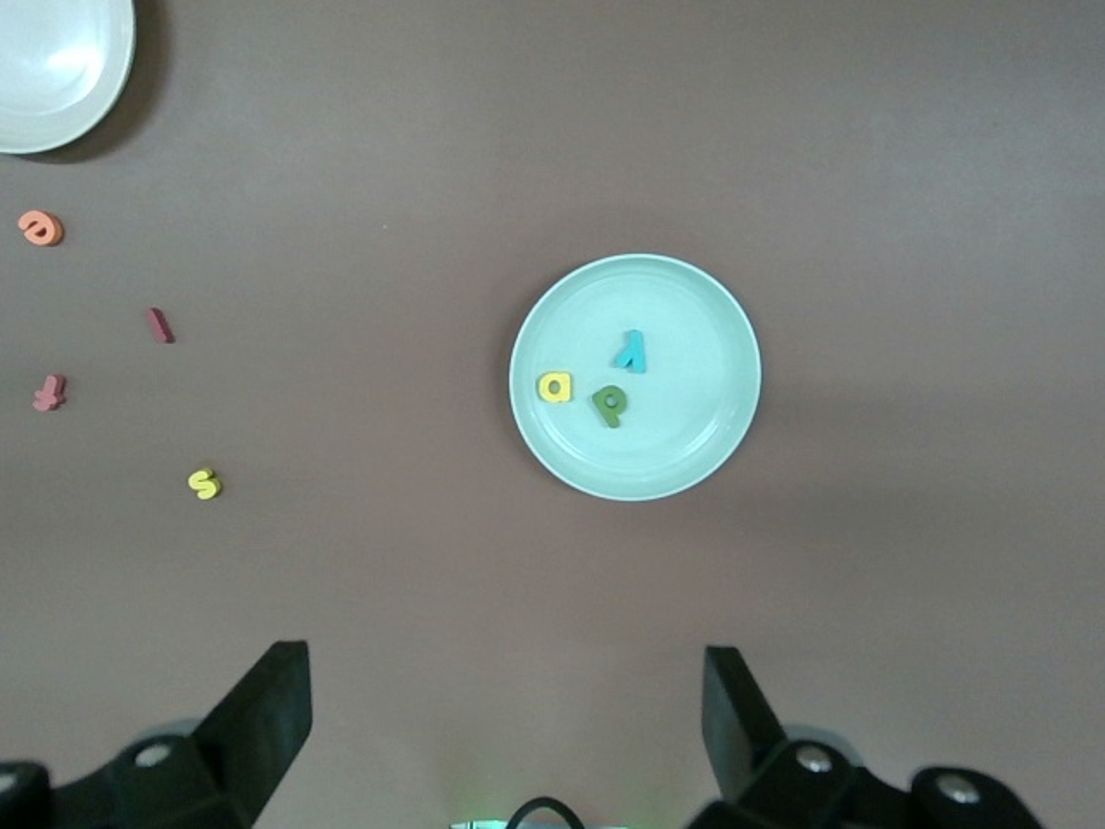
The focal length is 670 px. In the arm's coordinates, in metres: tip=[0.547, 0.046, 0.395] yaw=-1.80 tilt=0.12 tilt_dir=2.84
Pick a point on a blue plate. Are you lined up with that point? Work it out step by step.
Blue plate: at (693, 401)
Spot straight below the gripper: (542, 381)
Offset right in the picture ≈ 0.124 m
Offset up in the picture ≈ -0.019 m
Picture right, in the arm's axes = (cos(yaw), sin(yaw)) = (cos(-1.80), sin(-1.80)) = (-0.227, -0.974)
Picture up, in the arm's axes = (-sin(yaw), cos(yaw)) = (0.974, -0.227)
Move = offset right · picture right + offset up · picture up = 0.124 · (-0.227, -0.974) + (-0.019) · (0.974, -0.227) = (-0.047, -0.116) m
New position = tip + move = (0.547, 0.046) + (-0.047, -0.116) = (0.500, -0.070) m
Distance to move = √((-0.047)² + (-0.116)²) = 0.125 m
Lined up (within 0.02 m)? 0.125 ≥ 0.02, so no
